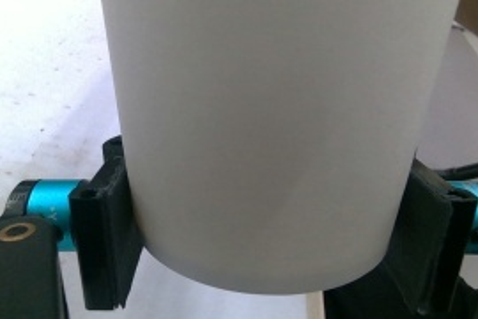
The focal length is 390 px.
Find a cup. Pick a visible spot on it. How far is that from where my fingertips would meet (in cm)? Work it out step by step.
Where the fingertips would meet: pixel (252, 181), depth: about 11.4 cm
Cup: pixel (278, 112), depth: about 5.9 cm
Forward = object depth - fingertip depth = 5.9 - 11.4 = -5.5 cm
Right of the fingertips: about -0.1 cm
Down from the fingertips: about -1.4 cm
Total distance = sqrt(forward^2 + right^2 + down^2) = sqrt((-5.5)^2 + (-0.1)^2 + (-1.4)^2) = 5.7 cm
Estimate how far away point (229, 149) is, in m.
0.063
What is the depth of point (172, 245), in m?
0.077
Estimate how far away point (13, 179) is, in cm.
24.7
